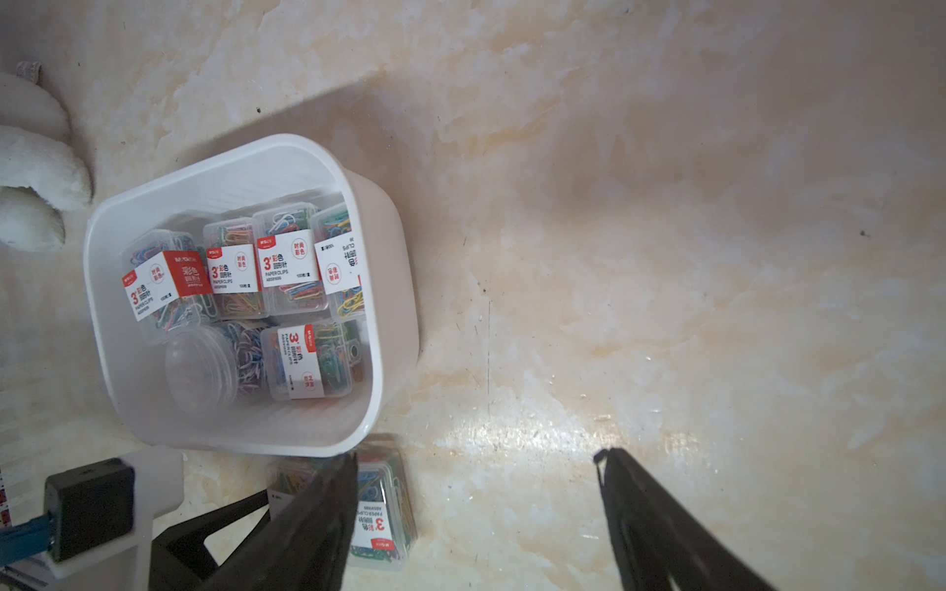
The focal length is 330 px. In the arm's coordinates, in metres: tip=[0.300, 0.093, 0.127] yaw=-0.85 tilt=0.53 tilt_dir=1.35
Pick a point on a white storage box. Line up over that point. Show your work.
White storage box: at (230, 155)
Where the gripper would land: (539, 369)
Error right in the picture ≈ -0.162 m
Error up in the picture ≈ 0.117 m
Picture right, in the arm's axes = (cos(yaw), sin(yaw)) = (cos(-0.85), sin(-0.85)) = (0.660, -0.751)
Picture up, in the arm's axes = (-sin(yaw), cos(yaw)) = (0.751, 0.660)
Move = error right × picture right + error up × picture up = -0.162 × (0.660, -0.751) + 0.117 × (0.751, 0.660) = (-0.019, 0.199) m
Target = tip + move = (0.300, 0.093) + (-0.019, 0.199) = (0.281, 0.292) m
Length of the move = √((-0.019)² + 0.199²) = 0.200 m
Lined up before the move (within 0.02 m)? 0.200 ≥ 0.02, so no
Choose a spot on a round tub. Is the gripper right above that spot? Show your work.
Round tub: at (199, 374)
Where the gripper would land: (539, 369)
Error right in the picture ≈ -0.226 m
Error up in the picture ≈ -0.010 m
Picture right, in the arm's axes = (cos(yaw), sin(yaw)) = (cos(-0.85), sin(-0.85)) = (0.660, -0.751)
Picture up, in the arm's axes = (-sin(yaw), cos(yaw)) = (0.751, 0.660)
Move = error right × picture right + error up × picture up = -0.226 × (0.660, -0.751) + (-0.010) × (0.751, 0.660) = (-0.157, 0.163) m
Target = tip + move = (0.300, 0.093) + (-0.157, 0.163) = (0.143, 0.256) m
Length of the move = √((-0.157)² + 0.163²) = 0.226 m
Lined up (within 0.02 m)? 0.226 ≥ 0.02, so no
